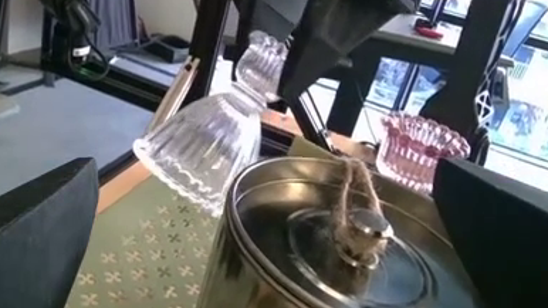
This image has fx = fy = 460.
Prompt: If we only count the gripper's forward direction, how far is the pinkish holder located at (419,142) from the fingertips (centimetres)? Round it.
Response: 10 cm.

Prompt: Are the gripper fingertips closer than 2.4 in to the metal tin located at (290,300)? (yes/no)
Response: Yes.

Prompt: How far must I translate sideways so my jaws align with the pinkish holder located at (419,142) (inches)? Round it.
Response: Right 3 in.

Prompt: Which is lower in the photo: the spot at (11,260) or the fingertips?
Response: The spot at (11,260).

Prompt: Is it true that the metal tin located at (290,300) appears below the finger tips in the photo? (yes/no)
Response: Yes.

